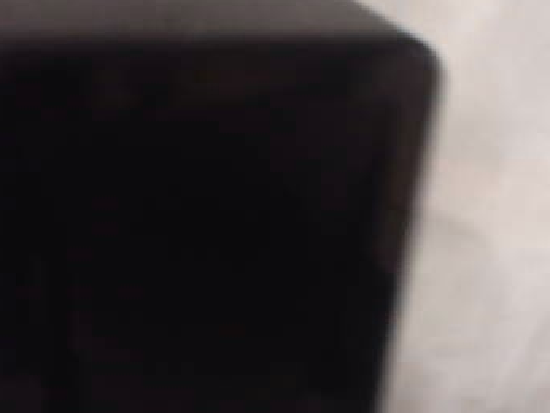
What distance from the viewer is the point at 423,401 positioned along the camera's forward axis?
0.473 feet

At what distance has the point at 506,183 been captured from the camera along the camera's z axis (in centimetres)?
12.3

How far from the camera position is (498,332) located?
140mm

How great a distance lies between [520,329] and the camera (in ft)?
0.465

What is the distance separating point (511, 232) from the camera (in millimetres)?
129

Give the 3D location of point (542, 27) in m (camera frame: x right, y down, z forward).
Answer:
(0.041, -0.027, 0.110)

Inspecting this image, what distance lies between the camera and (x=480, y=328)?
0.139 m

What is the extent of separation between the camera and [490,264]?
0.131m

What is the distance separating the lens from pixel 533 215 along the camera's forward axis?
0.128 meters

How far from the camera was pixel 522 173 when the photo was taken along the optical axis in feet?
0.403

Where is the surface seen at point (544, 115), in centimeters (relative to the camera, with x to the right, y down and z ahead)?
(4.4, -1.5, 11.8)
